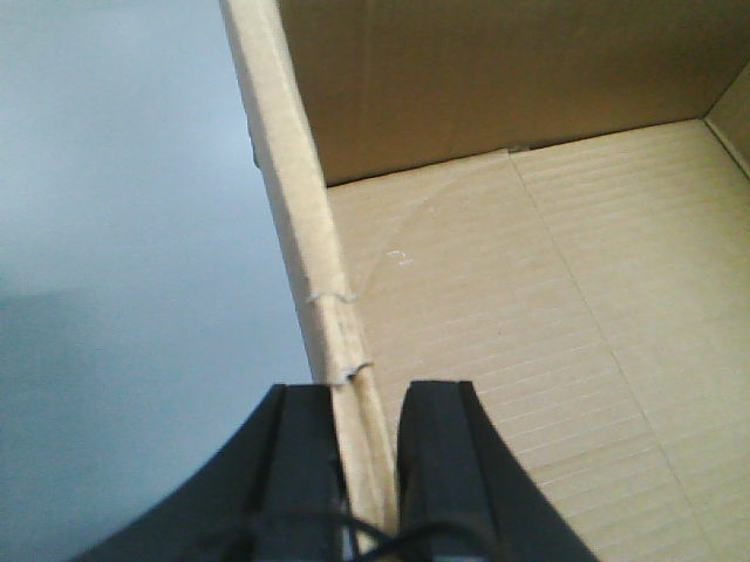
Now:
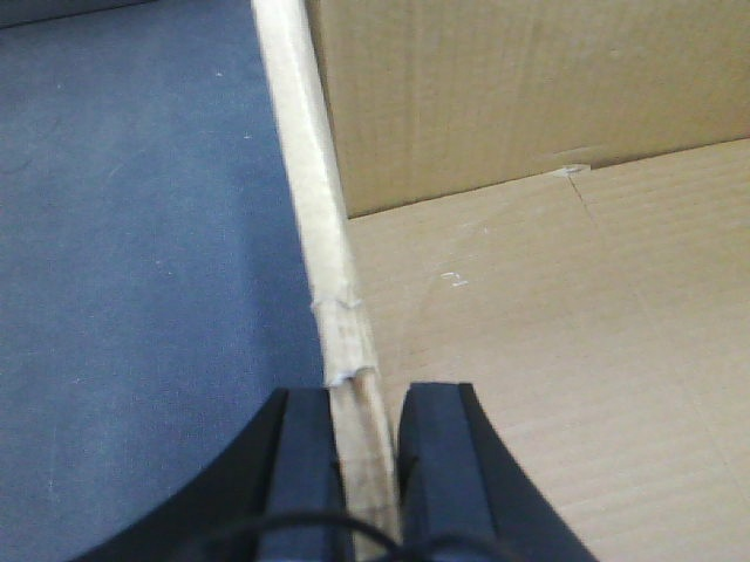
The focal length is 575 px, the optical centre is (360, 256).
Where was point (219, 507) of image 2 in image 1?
on the gripper
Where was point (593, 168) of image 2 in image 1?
[532, 148]
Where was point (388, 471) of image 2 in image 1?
moved
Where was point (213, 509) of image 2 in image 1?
on the gripper
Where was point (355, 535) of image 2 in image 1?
on the gripper
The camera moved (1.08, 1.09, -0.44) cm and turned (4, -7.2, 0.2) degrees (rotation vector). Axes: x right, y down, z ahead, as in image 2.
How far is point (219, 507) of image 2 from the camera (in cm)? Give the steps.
Same point in image 1: it moves with the camera, so can't triangulate
Depth: about 7.1 cm
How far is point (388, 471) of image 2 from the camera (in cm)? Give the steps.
Same point in image 1: it moved, so can't triangulate
Depth: about 8.8 cm
